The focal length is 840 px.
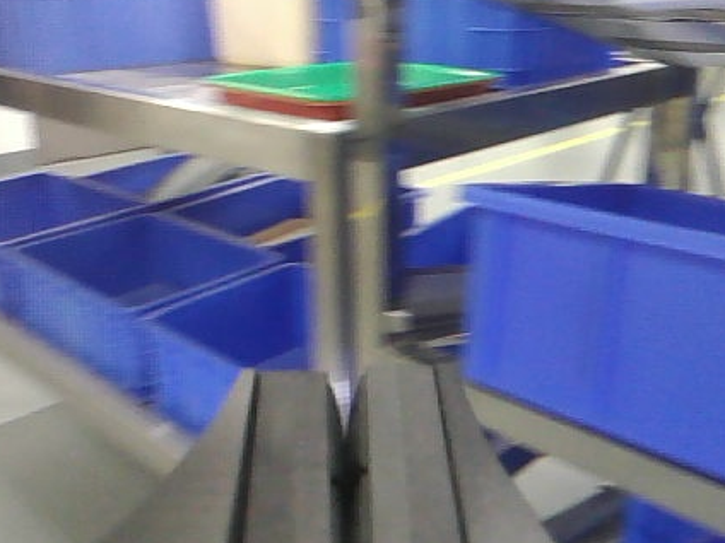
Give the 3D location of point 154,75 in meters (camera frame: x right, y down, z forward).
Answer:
(-0.327, -0.310, 1.320)

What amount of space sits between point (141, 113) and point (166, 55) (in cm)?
50.2

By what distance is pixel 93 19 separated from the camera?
1.37 m

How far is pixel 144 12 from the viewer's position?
1435mm

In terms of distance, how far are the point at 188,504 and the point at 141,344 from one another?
124.7 centimetres

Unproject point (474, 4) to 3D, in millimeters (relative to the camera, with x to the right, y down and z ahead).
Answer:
(139, -329, 1028)

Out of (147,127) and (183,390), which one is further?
(183,390)

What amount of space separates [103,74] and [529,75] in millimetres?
683

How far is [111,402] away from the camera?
1329mm

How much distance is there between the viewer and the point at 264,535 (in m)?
0.08

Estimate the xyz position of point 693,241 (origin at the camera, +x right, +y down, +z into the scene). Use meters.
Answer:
(0.228, -0.021, 0.591)

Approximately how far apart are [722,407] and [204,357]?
73.2 cm

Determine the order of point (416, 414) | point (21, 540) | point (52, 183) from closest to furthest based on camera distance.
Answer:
point (416, 414) < point (21, 540) < point (52, 183)

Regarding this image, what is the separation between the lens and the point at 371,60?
0.76m

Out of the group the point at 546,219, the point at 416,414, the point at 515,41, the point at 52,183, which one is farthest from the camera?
the point at 52,183

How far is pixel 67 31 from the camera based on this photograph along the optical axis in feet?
4.38

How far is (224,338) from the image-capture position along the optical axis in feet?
4.47

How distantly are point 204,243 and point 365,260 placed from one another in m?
0.89

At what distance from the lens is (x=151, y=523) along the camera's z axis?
8.5 centimetres

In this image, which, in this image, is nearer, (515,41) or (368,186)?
(368,186)

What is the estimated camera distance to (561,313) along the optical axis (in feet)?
2.21

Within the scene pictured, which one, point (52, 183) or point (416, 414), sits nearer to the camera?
point (416, 414)
